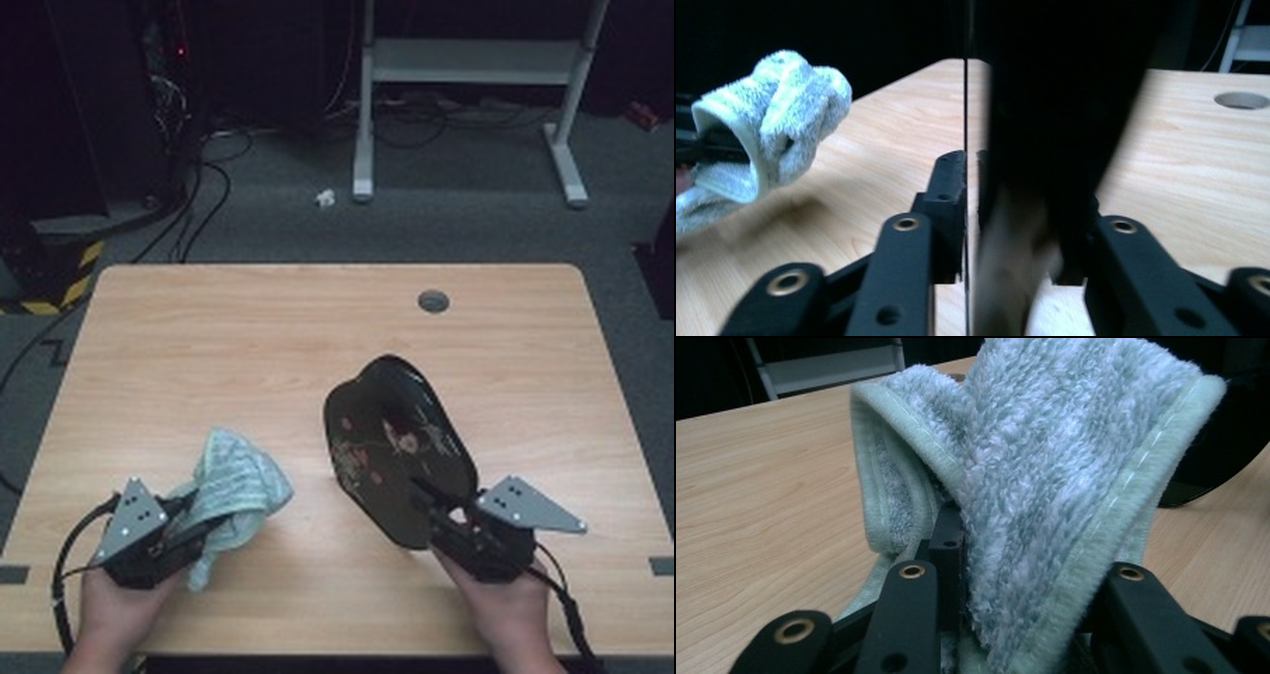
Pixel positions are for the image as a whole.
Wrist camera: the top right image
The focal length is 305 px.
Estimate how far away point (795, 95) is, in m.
0.19
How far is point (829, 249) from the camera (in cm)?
25.5
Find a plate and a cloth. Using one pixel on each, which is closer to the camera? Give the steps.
Plate: pixel (1054, 105), depth: about 5.3 cm
Cloth: pixel (774, 118), depth: about 17.9 cm
Comparison: 5.3 < 17.9
Answer: plate
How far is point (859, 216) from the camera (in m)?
0.28
